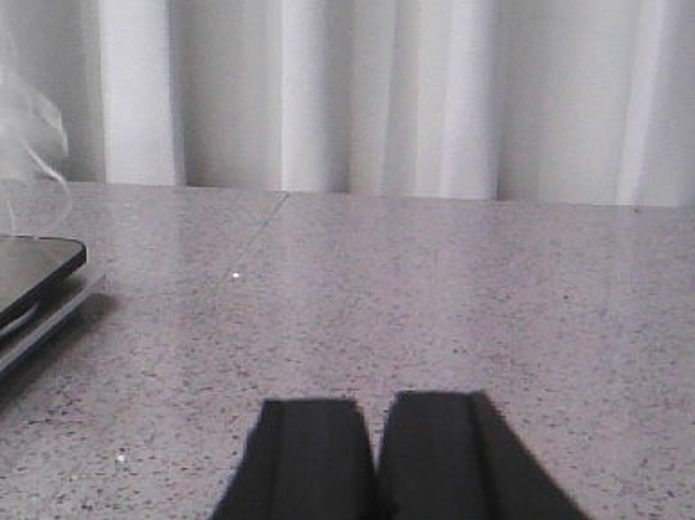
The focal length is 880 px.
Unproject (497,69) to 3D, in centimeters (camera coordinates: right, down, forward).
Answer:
(11.7, -14.9, 68.6)

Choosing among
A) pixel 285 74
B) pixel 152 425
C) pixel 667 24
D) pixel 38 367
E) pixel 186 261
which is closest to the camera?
pixel 152 425

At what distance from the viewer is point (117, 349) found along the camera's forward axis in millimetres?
433

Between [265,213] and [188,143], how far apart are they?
12.0 centimetres

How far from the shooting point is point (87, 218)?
25.36 inches

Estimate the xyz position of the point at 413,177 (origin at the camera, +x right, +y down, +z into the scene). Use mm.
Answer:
(55, -69, 732)

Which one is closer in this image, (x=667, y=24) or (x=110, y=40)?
(x=667, y=24)

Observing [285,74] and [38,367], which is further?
[285,74]

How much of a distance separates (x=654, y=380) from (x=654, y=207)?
1.019ft

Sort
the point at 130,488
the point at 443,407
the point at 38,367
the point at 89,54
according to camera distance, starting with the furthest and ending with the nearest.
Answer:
the point at 89,54
the point at 38,367
the point at 130,488
the point at 443,407

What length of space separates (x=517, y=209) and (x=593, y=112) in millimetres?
102

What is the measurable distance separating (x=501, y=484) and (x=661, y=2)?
63.6 centimetres

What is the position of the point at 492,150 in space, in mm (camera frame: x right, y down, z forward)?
(116, -88, 707)

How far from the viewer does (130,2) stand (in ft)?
2.293

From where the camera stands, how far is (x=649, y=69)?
66.7cm

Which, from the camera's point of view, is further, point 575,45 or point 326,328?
point 575,45

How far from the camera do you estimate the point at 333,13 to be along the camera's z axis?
0.689 meters

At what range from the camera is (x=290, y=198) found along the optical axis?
70.7cm

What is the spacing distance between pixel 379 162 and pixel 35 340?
39.3 cm

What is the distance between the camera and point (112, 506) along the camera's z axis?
1.030ft

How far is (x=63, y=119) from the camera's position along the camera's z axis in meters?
0.763

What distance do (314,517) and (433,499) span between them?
0.013m

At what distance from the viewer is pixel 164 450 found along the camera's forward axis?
1.144 ft
